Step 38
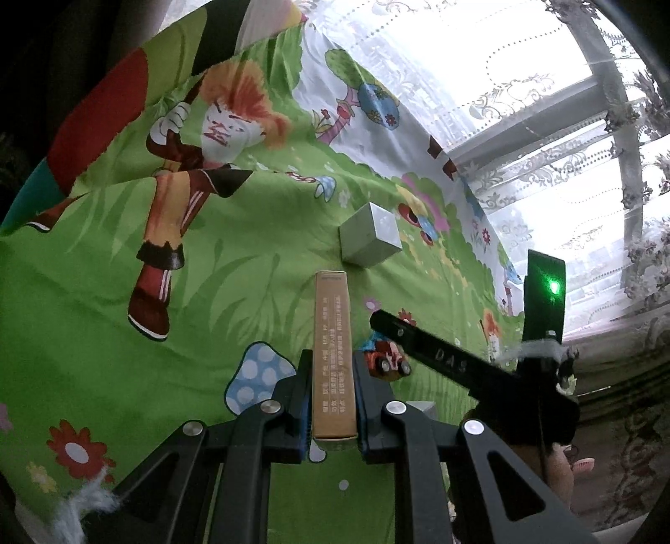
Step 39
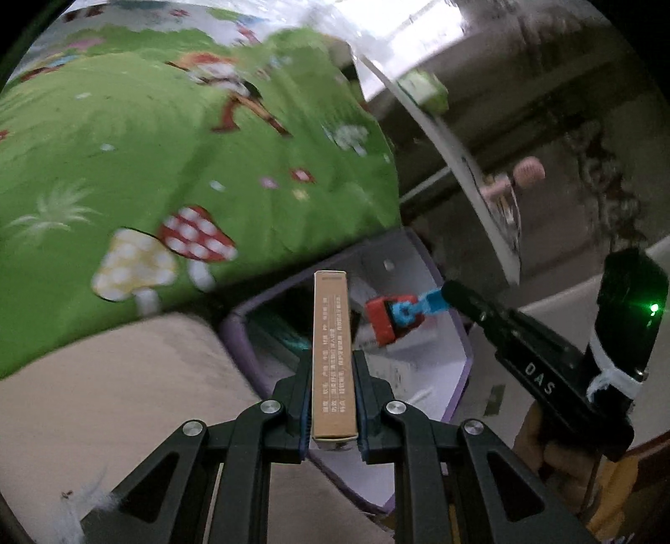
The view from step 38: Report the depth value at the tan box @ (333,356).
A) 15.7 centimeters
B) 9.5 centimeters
B
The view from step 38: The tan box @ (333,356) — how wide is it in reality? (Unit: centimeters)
1.5 centimeters
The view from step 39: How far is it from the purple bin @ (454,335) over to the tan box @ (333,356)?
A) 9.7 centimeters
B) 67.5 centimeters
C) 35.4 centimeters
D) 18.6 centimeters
C
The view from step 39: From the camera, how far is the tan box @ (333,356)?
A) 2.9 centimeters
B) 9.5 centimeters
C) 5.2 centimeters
B
